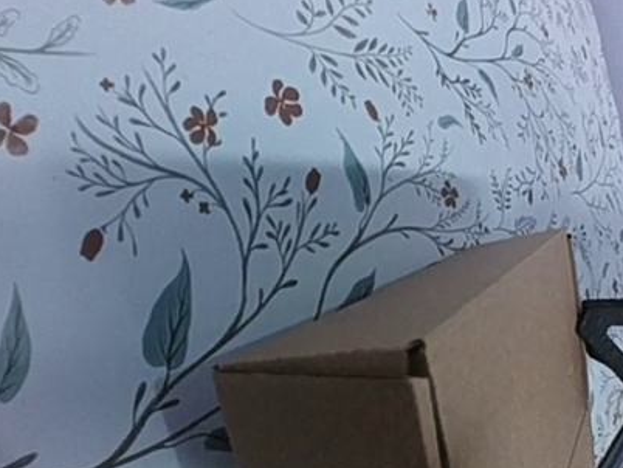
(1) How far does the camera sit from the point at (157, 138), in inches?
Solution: 5.7 in
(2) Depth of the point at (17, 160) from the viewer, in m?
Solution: 0.116 m
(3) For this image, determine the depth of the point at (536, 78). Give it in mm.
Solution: 363 mm
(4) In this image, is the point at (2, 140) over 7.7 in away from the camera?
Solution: No
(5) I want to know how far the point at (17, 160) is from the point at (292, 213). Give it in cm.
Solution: 9.0 cm
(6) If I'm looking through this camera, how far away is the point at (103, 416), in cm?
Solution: 12.2 cm
